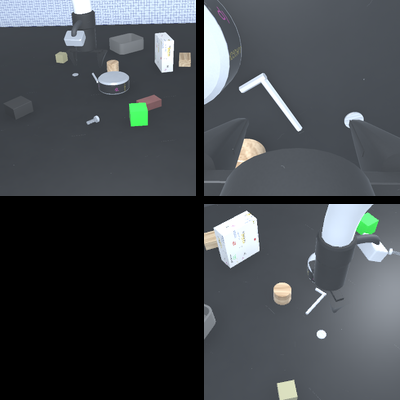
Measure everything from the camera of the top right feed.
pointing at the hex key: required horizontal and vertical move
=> The in-plane displacement between the gripper axis and the hex key amounts to 23 millimeters left and 1 millimeter up.
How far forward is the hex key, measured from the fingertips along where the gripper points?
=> The gripper's remaining advance to be level with the hex key is 38 millimeters.
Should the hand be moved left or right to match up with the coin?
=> To center on the coin, the arm must translate right.
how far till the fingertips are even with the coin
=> The coin lies ahead of the gripper tips, along the gripper axis, by 43 millimeters.
